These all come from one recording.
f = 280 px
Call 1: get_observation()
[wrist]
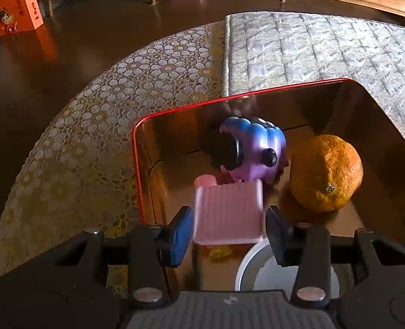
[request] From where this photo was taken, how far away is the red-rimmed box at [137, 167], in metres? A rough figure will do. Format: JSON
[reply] {"value_m": 0.16}
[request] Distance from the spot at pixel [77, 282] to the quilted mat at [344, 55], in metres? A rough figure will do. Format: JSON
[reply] {"value_m": 0.38}
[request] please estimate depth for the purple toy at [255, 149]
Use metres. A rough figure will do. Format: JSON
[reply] {"value_m": 0.17}
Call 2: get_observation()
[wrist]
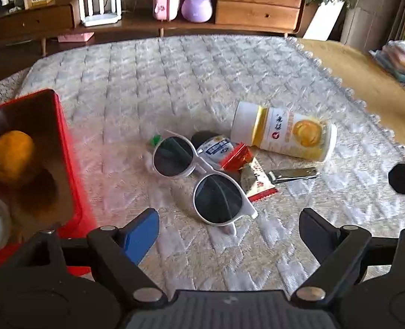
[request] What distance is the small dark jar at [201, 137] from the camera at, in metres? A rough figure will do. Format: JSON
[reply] {"value_m": 0.29}
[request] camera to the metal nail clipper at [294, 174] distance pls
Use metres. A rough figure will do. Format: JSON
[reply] {"value_m": 0.27}
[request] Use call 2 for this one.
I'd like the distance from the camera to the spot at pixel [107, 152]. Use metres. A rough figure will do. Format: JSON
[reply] {"value_m": 0.29}
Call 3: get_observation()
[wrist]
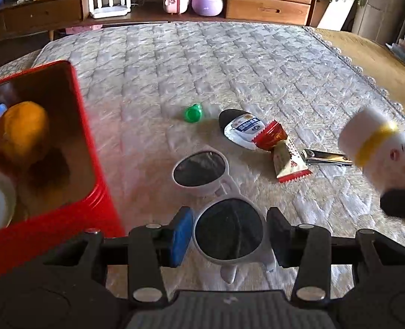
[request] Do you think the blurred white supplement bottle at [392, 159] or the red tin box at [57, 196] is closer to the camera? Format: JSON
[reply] {"value": "blurred white supplement bottle"}
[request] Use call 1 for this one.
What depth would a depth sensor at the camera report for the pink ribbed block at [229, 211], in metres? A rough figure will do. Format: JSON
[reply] {"value_m": 0.14}
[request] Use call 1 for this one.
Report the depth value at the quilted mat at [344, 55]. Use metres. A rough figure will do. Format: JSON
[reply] {"value_m": 0.31}
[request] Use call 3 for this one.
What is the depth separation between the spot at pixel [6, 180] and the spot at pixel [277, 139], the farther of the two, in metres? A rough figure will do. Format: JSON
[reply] {"value_m": 0.06}
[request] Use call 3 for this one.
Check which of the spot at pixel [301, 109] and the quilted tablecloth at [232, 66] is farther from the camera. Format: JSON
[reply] {"value": "quilted tablecloth at [232, 66]"}
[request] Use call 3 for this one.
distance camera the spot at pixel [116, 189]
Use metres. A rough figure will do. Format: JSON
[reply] {"value_m": 0.22}
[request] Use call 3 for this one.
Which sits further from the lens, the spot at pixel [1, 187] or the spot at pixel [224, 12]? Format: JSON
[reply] {"value": "spot at pixel [224, 12]"}
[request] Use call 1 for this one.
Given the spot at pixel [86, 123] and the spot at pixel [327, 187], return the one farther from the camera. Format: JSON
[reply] {"value": "spot at pixel [86, 123]"}
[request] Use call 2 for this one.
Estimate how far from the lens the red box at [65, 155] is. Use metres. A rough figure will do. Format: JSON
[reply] {"value_m": 0.20}
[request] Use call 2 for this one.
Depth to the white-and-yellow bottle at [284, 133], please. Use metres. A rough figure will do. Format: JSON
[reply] {"value_m": 0.26}
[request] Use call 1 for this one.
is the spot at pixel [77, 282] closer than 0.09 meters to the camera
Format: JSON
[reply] {"value": true}
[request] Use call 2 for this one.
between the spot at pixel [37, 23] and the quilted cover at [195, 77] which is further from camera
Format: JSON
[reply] {"value": "spot at pixel [37, 23]"}
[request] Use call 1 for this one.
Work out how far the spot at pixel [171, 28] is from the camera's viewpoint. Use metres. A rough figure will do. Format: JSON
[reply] {"value_m": 1.32}
